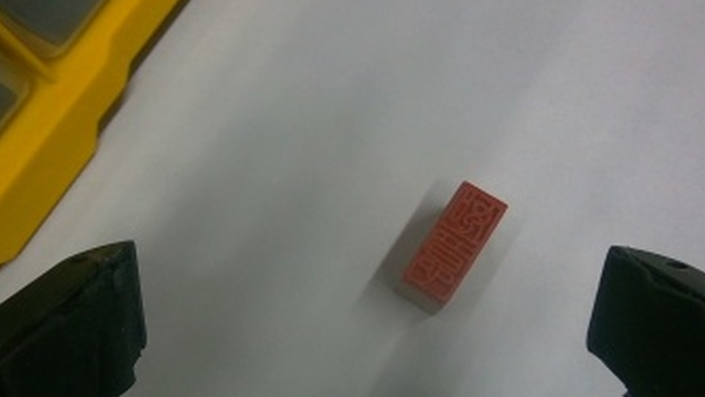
Query: will need to grip the small red stamp block at pixel (454, 242), how wide is it
Report lengths in millimeters.
Result: 14
Query: How far back from the lens is the small red stamp block at pixel (454, 242) in millimeters?
Result: 127
Query: what length is the small red stamp block at pixel (454, 242)
Report lengths in millimeters.
Result: 34
